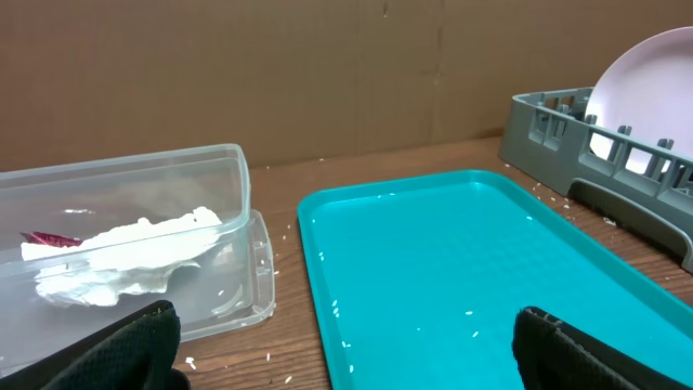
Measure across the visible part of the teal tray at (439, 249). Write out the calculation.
Real size ~ 31.7 cm
Edges: (311, 284), (645, 276)
Apparent size = sqrt((645 - 311)**2 + (284 - 276)**2) = 334 px
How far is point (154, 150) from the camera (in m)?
0.555
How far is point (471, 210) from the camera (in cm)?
46.0
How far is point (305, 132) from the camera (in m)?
0.600
